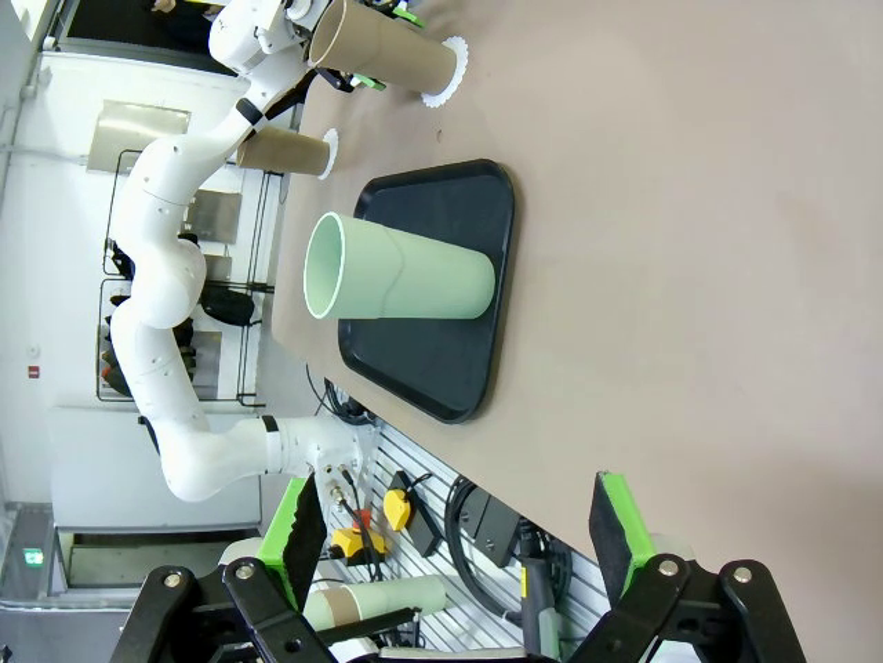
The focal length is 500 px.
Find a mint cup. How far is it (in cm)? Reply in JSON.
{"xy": [369, 270], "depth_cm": 37.7}
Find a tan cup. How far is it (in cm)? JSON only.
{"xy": [356, 40], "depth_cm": 46.3}
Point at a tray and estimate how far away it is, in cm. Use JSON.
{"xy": [433, 362], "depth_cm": 54.5}
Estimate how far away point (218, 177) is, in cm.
373.8
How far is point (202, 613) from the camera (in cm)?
8.7
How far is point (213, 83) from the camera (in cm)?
351.9
